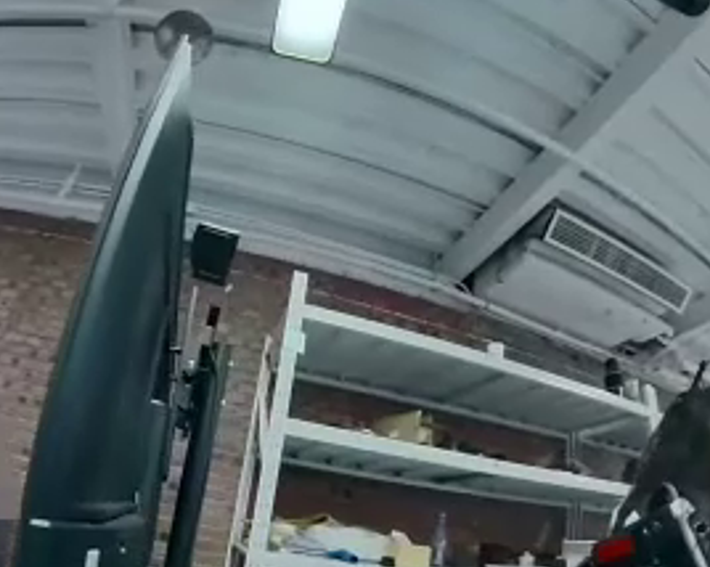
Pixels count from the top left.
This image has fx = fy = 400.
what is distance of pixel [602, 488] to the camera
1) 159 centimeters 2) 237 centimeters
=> 1) 159 centimeters
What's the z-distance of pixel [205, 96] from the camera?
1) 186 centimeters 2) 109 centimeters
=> 1) 186 centimeters
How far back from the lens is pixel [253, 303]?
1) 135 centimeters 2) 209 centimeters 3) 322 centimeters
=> 2) 209 centimeters
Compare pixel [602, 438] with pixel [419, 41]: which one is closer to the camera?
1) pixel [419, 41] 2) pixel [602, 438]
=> 1) pixel [419, 41]
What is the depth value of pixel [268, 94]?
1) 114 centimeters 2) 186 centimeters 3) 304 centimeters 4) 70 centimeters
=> 2) 186 centimeters
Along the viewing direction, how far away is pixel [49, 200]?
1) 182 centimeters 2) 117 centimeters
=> 1) 182 centimeters
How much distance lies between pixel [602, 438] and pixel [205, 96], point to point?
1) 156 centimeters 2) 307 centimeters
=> 2) 307 centimeters
